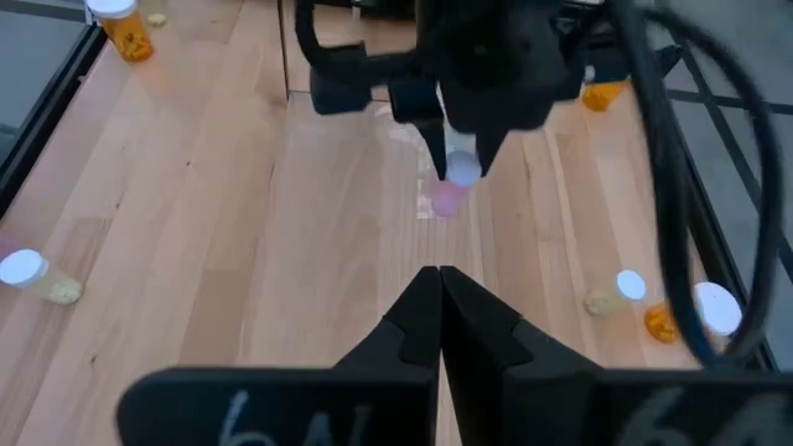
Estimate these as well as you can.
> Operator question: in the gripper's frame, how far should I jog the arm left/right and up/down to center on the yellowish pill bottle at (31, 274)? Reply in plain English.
Move 10.8 inches left and 3.2 inches down.
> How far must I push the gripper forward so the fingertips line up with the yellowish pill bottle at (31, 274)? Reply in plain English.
Roughly 6.4 inches ahead of the tips.
